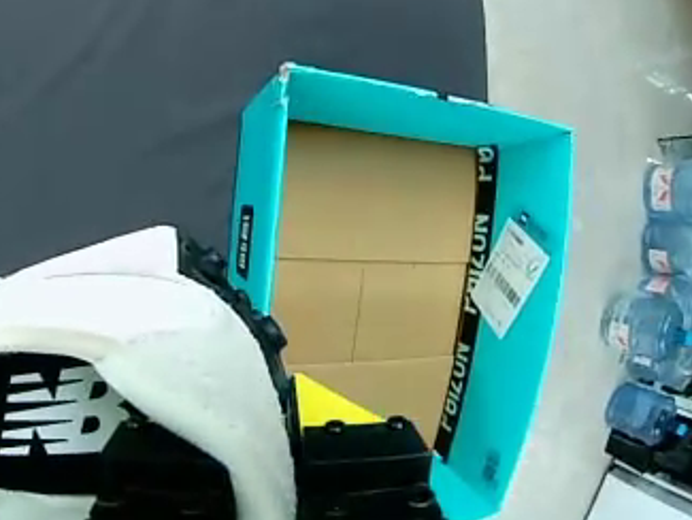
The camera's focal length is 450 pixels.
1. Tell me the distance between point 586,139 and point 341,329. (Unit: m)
Straight line: 1.731 meters.
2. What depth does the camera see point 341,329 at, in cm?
47.9 centimeters or so.
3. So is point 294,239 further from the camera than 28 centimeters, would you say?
yes
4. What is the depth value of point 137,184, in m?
I'd estimate 0.381 meters.
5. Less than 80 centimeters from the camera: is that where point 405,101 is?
yes
